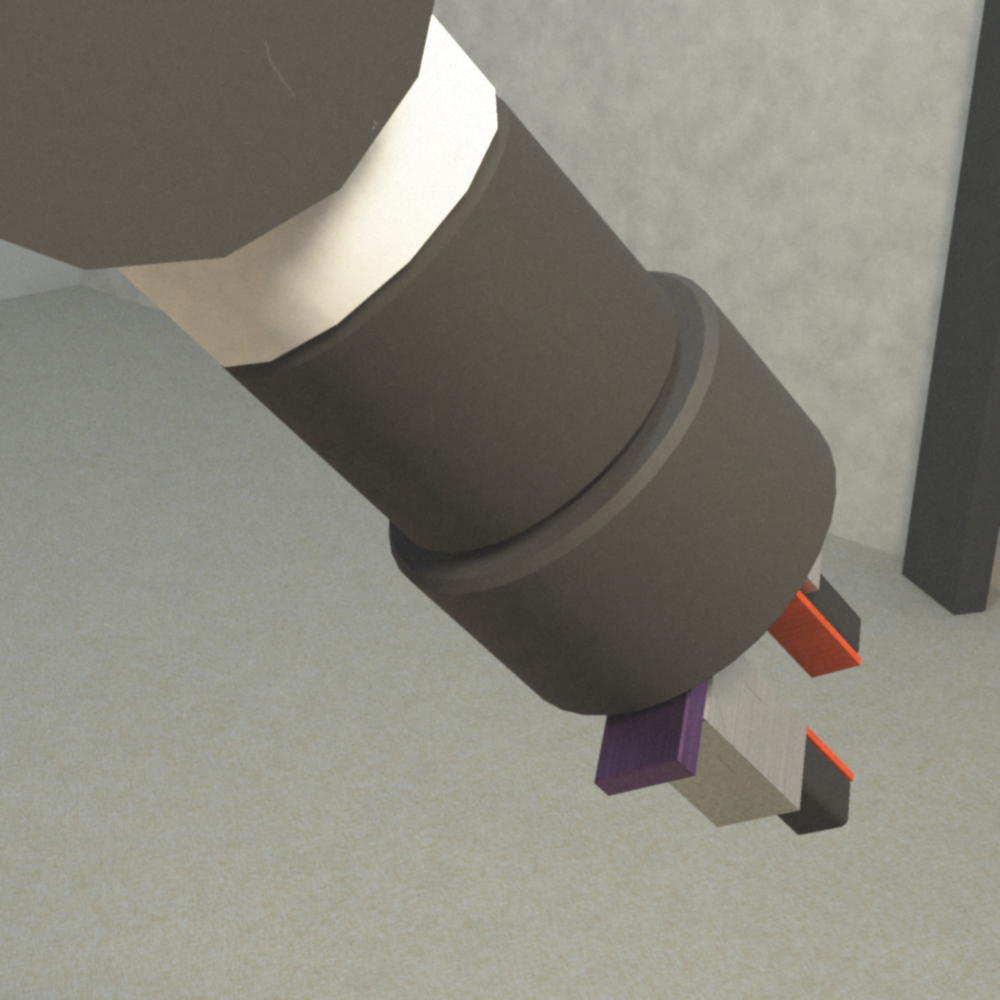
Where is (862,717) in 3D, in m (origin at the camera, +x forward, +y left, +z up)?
(2.189, -0.502, -0.301)

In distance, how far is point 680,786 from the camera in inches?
13.15

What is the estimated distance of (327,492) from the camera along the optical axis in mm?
2879

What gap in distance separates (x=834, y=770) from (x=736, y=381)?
10.6 cm

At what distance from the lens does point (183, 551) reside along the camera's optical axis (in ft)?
8.59

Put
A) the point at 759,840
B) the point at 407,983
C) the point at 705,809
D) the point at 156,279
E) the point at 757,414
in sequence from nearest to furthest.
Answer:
the point at 156,279, the point at 757,414, the point at 705,809, the point at 407,983, the point at 759,840

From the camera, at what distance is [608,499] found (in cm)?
28.5

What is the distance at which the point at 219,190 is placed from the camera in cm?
23.0

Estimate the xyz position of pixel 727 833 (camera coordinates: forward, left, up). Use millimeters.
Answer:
(1918, -276, -404)

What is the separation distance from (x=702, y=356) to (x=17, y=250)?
3938 millimetres

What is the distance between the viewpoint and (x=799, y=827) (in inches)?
14.08

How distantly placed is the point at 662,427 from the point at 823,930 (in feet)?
5.17

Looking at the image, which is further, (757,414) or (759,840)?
(759,840)

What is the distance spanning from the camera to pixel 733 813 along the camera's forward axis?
0.34 m

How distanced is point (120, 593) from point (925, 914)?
1.31 meters

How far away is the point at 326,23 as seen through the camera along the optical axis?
0.750 feet

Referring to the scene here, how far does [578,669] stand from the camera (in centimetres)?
30.9

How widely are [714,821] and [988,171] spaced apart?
2145 millimetres

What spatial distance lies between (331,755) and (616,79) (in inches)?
55.28

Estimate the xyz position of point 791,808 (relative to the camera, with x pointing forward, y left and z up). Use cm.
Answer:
(33.2, -6.1, -6.5)

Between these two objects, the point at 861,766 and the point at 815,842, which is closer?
the point at 815,842

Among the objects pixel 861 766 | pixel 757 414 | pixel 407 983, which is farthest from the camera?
pixel 861 766
